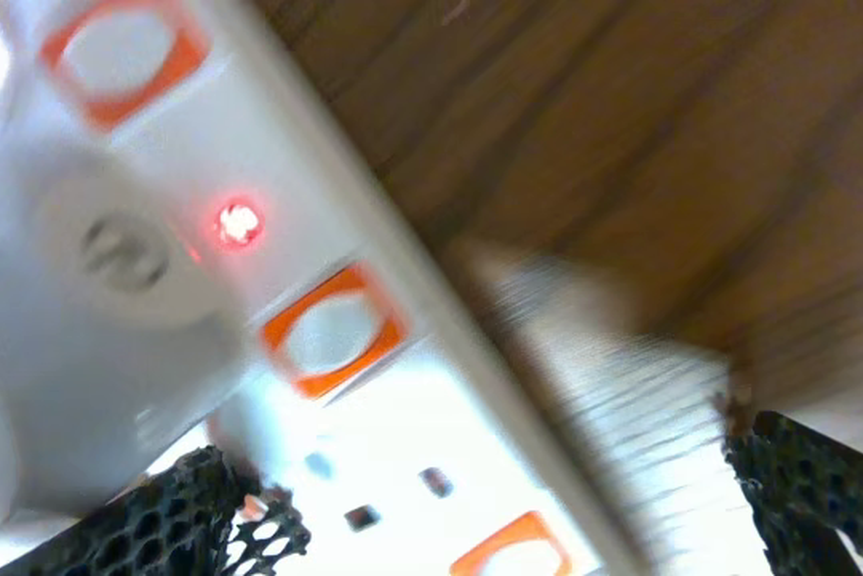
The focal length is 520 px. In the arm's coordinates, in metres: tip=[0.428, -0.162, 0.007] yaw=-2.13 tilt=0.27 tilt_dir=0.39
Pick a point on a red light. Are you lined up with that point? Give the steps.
Red light: pixel (240, 224)
Where the gripper would land: (463, 475)
Gap right in the picture ≈ -0.034 m
Gap up in the picture ≈ 0.046 m
Picture right, in the arm's axes = (cos(yaw), sin(yaw)) = (cos(-2.13), sin(-2.13)) = (-0.531, -0.848)
Picture up, in the arm's axes = (-sin(yaw), cos(yaw)) = (0.848, -0.531)
Move = gap right * picture right + gap up * picture up = -0.034 * (-0.531, -0.848) + 0.046 * (0.848, -0.531) = (0.057, 0.004) m
Goal = tip + move = (0.428, -0.162) + (0.057, 0.004) = (0.485, -0.158) m
Length of the move = sqrt(0.057^2 + 0.004^2) = 0.057 m
Lined up (within 0.02 m)? 0.057 >= 0.02, so no
